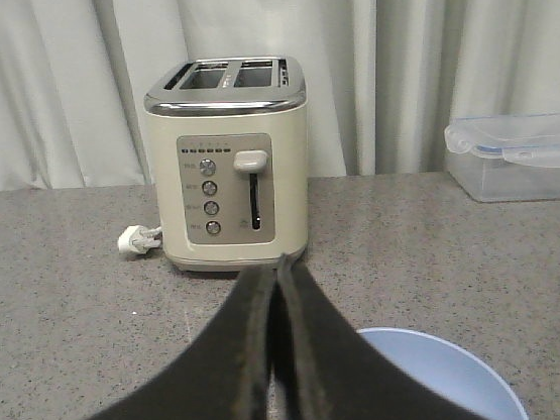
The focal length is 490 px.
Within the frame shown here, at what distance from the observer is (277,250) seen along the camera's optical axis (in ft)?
1.57

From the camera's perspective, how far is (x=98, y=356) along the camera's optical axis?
41.1 cm

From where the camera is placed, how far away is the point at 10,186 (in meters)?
0.72

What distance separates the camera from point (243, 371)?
0.07m

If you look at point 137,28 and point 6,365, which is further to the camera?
point 137,28

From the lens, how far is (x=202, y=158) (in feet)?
1.42

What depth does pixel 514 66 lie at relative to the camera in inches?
27.19

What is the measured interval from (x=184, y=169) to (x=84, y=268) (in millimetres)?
181

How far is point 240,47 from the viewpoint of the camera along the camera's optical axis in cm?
65.4

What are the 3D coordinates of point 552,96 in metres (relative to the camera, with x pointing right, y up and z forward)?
(0.380, 0.159, 0.694)

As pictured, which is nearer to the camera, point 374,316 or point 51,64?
point 374,316

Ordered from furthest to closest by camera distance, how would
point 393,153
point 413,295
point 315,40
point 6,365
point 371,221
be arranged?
1. point 393,153
2. point 315,40
3. point 371,221
4. point 413,295
5. point 6,365

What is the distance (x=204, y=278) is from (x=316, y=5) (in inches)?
14.62

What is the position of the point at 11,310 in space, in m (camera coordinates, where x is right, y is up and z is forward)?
(-0.252, -0.094, 0.470)

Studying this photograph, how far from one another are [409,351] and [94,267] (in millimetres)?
342

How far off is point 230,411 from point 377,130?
68.2cm

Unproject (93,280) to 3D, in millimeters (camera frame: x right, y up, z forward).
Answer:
(-190, -71, 509)

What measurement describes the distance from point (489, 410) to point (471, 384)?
0.059ft

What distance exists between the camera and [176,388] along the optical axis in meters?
0.07

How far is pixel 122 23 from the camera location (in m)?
0.62

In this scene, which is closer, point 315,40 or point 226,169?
point 226,169

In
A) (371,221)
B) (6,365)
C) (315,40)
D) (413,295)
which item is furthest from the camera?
(315,40)

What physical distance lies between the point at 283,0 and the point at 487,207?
14.35 inches
